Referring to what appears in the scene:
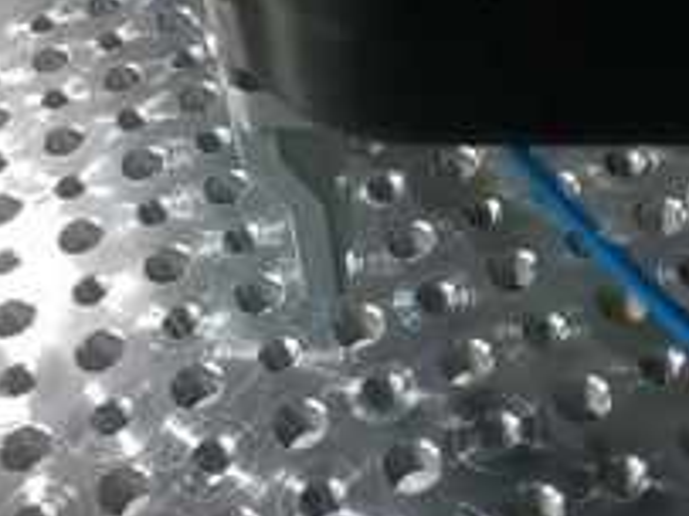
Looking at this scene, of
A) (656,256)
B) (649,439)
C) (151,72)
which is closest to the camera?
(649,439)

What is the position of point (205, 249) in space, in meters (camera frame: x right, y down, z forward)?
(-0.026, -0.002, 0.195)

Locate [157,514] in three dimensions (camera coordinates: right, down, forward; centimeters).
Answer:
(-2.8, 3.9, 16.3)

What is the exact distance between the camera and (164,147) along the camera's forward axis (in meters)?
0.214

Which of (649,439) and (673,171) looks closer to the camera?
(649,439)

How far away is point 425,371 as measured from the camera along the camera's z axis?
169 millimetres

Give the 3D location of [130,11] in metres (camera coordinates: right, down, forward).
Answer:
(-0.049, -0.057, 0.244)

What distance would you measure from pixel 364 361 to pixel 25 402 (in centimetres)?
5.8

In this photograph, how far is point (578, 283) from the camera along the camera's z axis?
17.4 cm

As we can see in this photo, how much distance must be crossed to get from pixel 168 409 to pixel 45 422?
21 mm

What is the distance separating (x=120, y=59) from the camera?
0.234 m

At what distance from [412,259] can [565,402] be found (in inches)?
1.56

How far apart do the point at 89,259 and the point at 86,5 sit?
8.0 cm

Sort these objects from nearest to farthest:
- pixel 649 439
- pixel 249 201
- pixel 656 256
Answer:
pixel 649 439 < pixel 656 256 < pixel 249 201

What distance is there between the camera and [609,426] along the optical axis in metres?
0.156

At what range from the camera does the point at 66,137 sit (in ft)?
0.728

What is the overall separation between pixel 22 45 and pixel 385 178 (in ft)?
0.325

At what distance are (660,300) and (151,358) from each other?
0.286 feet

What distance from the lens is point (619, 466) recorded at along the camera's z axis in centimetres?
15.2

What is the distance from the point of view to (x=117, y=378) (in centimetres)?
18.1

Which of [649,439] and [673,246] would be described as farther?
[673,246]

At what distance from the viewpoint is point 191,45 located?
0.233 m

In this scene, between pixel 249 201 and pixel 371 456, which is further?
pixel 249 201
